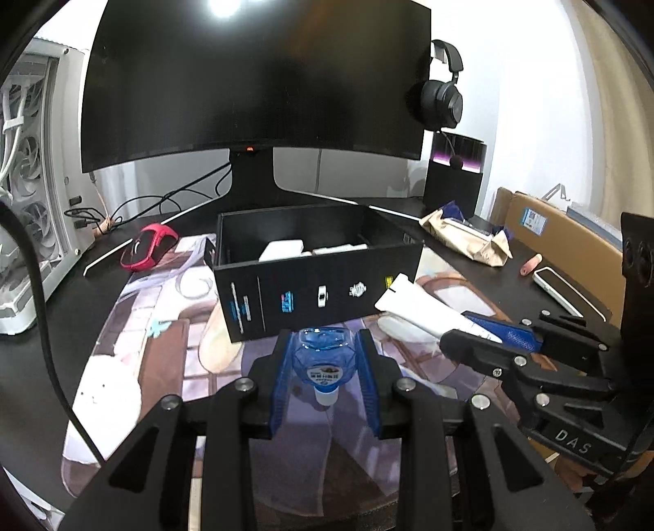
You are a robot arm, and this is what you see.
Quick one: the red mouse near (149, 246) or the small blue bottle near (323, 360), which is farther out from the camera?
red mouse
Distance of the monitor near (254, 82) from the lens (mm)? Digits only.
276
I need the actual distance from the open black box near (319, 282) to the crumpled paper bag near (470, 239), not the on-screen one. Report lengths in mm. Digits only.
310
